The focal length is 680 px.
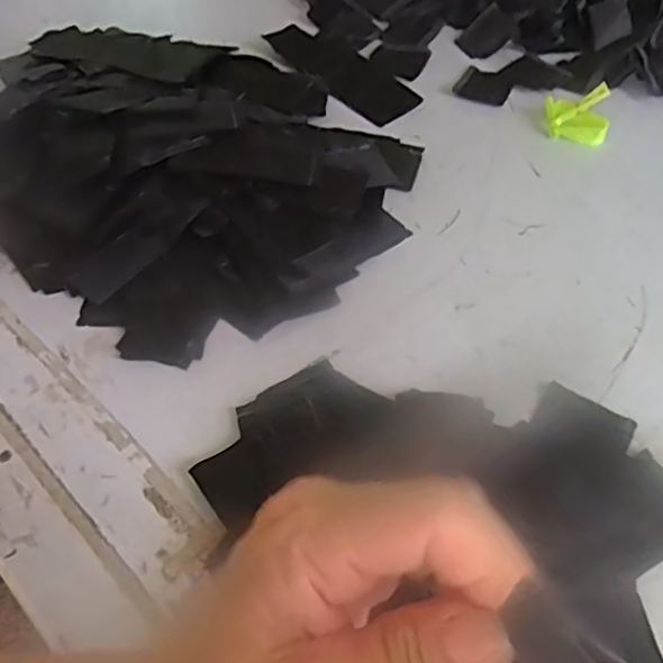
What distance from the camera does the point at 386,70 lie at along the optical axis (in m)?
0.681

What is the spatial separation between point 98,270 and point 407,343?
0.230m

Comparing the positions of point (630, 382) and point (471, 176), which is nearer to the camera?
point (630, 382)

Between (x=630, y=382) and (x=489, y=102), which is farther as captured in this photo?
(x=489, y=102)

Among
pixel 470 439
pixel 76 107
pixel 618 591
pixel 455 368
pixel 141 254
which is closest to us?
pixel 618 591

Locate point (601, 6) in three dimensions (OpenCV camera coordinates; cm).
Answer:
(26.2, -31.6, 65.7)

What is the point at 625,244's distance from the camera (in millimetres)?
516

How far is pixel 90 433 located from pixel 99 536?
70mm

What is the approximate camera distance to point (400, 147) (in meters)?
0.582

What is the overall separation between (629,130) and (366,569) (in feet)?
1.835

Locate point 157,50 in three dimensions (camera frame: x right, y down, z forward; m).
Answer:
(-0.164, -0.266, 0.640)

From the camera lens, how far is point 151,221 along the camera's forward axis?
0.507 metres

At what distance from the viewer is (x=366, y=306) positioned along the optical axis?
48.1cm

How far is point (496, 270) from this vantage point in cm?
51.0

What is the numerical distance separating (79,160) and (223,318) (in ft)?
0.597

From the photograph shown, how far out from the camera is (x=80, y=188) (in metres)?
0.512

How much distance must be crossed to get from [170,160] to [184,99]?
0.277 ft

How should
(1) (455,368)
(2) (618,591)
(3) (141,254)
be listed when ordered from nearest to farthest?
(2) (618,591) < (1) (455,368) < (3) (141,254)

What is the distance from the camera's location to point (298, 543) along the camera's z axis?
0.523 feet

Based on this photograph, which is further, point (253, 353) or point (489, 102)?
point (489, 102)

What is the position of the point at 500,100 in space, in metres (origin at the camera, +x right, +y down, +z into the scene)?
(0.158, -0.215, 0.631)

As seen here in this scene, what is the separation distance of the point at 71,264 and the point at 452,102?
37.1 centimetres

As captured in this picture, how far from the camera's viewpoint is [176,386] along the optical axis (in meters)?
0.445
